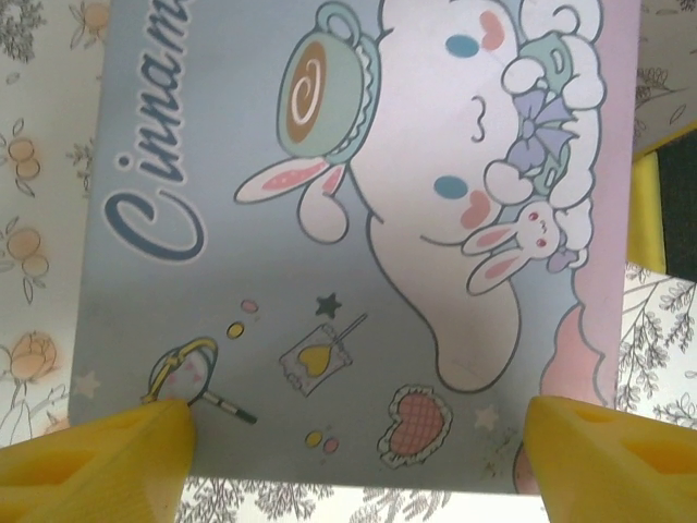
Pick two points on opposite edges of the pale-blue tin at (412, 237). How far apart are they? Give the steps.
Actual span ≈ 12.8 cm
Endpoints: (87, 218), (625, 251)
Apparent span = √((625 - 87)² + (251 - 218)²) = 539 px
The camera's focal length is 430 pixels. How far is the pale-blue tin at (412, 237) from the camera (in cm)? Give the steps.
Distance from the camera = focal length · actual span / apparent span = 430 · 12.8 / 539 = 10.2 cm
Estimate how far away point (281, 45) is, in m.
0.096
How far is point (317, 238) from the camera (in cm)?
9.9
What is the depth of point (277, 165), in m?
0.096
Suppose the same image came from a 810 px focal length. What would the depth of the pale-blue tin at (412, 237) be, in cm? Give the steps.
Distance from the camera = focal length · actual span / apparent span = 810 · 12.8 / 539 = 19.2 cm
